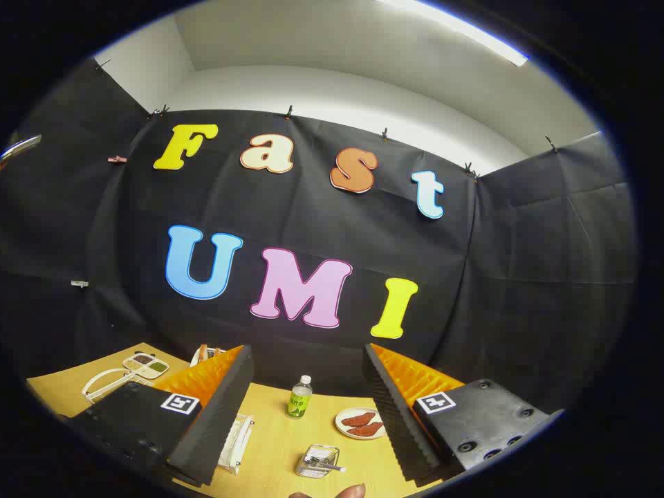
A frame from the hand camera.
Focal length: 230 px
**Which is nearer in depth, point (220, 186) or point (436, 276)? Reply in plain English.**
Pretty sure it's point (220, 186).

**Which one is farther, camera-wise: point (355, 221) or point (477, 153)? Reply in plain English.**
Point (477, 153) is the farther one.

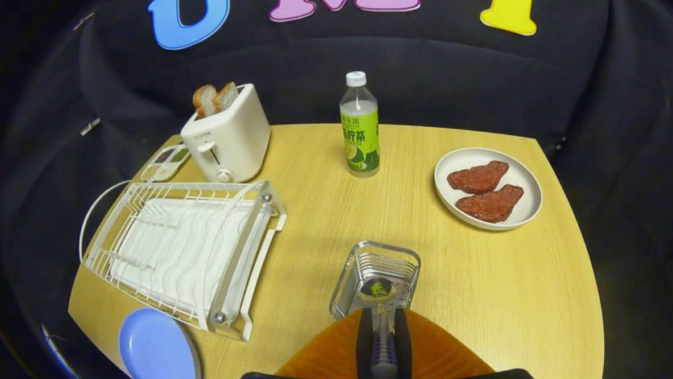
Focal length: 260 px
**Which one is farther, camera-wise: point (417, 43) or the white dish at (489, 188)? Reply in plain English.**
Point (417, 43) is the farther one.

